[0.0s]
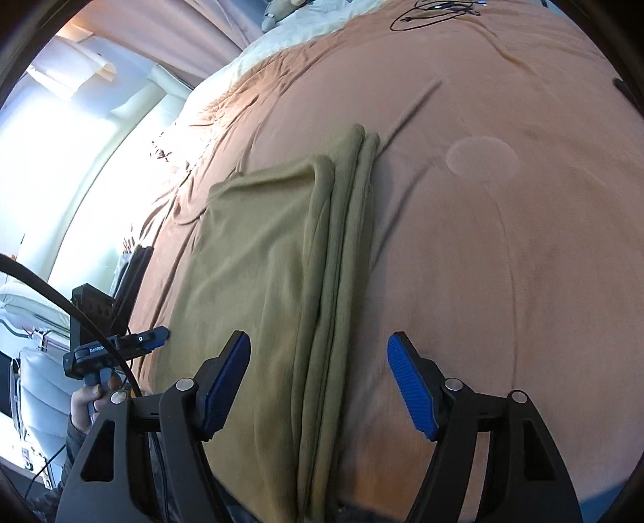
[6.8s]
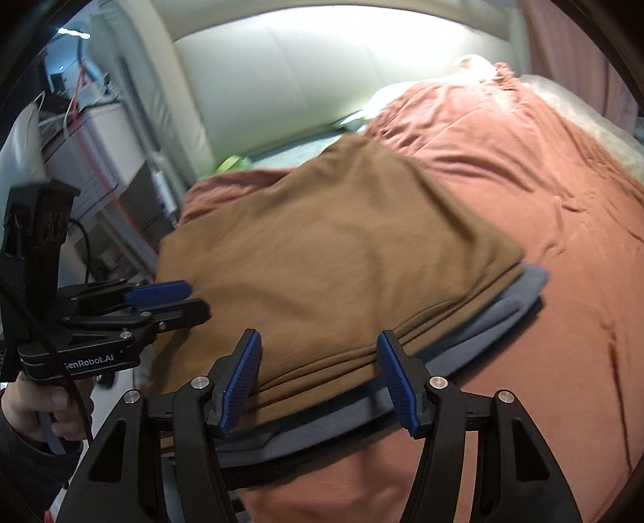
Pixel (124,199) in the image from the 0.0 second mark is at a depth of 1.003m.
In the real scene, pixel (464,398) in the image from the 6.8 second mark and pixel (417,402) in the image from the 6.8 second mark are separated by 0.015m, point to point.
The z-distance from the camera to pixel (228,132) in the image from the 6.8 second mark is 0.546m.
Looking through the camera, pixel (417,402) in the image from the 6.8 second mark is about 0.066m away.
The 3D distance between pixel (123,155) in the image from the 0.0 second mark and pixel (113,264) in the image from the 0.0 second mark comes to 0.675m.
